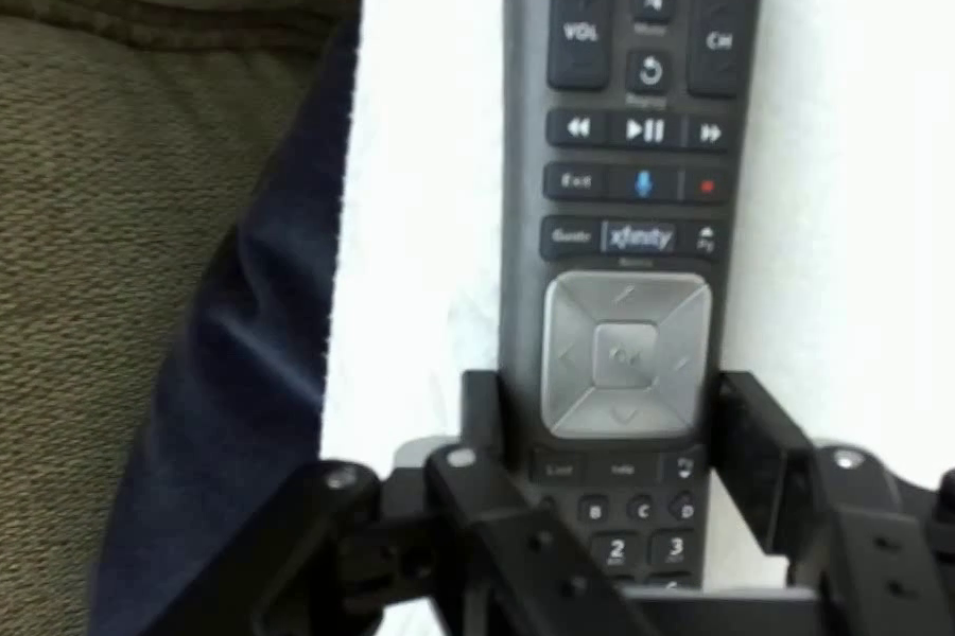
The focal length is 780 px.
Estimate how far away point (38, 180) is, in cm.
22.7
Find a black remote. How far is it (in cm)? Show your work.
Position in the image: (628, 22)
Opposite edges: (503, 266), (727, 269)
Size in pixels = √((727 - 503)² + (269 - 266)²) = 224 px
True size ≈ 4.3 cm
Depth = focal length × true size / size in pixels = 780 × 4.3 / 224 = 15.0 cm
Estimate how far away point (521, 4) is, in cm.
13.9
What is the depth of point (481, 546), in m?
0.097
